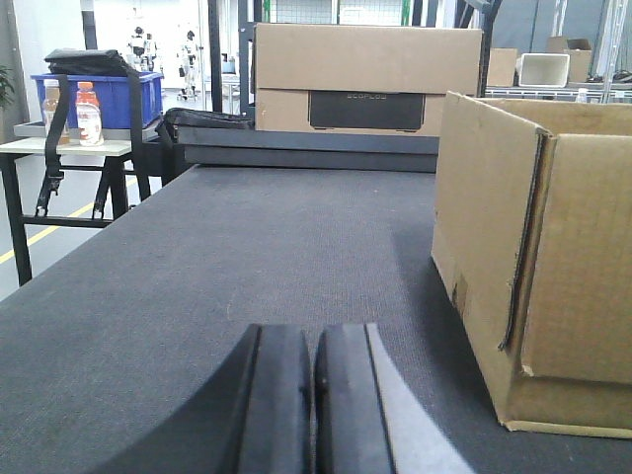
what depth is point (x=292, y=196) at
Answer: 81.9 cm
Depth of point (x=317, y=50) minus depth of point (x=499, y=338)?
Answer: 63.6 cm
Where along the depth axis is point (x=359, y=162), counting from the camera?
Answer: 100.1 cm
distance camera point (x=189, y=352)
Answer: 38.5 cm
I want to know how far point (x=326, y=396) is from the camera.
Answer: 8.1 cm
